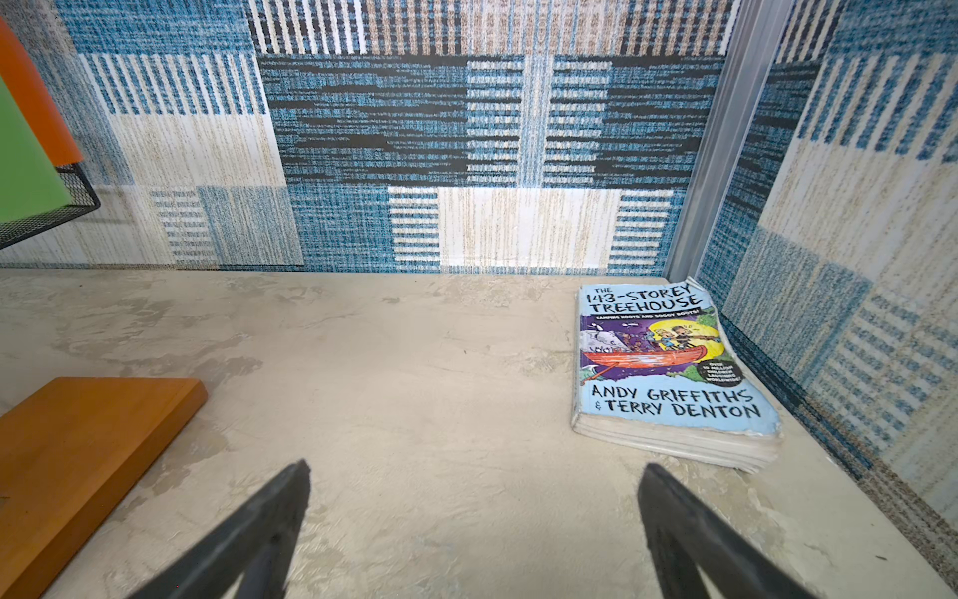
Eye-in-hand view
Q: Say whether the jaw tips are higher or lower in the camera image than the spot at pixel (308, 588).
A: higher
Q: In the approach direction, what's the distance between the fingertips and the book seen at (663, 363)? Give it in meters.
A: 0.171
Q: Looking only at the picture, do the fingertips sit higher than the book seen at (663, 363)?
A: no
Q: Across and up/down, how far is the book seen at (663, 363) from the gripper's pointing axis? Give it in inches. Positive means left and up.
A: (-6.3, -3.4)
